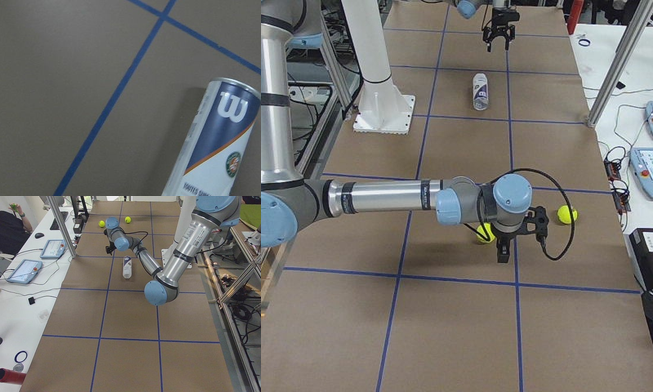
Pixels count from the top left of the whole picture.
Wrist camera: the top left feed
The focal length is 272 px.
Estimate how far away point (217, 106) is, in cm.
34.3
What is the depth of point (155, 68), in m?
0.43
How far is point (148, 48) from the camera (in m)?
0.43
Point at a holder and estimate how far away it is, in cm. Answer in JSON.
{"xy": [217, 149], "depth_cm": 32.7}
